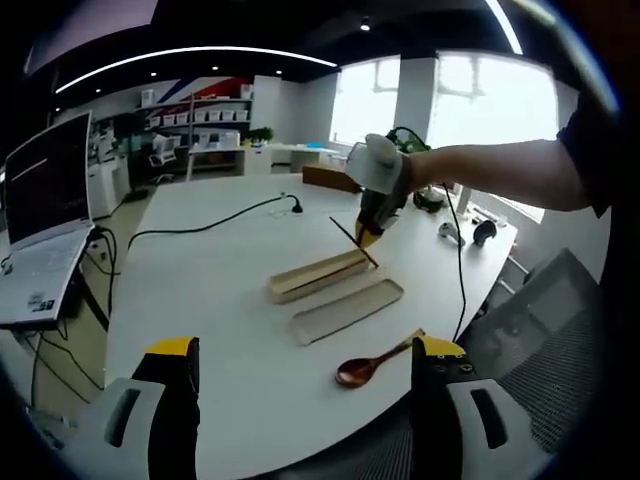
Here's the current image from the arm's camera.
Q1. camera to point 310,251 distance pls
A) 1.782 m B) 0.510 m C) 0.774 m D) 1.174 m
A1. B)

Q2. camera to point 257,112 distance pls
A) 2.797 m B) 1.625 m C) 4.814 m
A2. C)

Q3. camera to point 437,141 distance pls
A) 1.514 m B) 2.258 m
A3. B)

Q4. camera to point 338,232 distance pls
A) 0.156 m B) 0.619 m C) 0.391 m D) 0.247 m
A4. B)

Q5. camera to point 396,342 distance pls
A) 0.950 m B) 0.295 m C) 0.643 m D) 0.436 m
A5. B)

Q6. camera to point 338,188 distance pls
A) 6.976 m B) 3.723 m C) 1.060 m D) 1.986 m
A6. C)

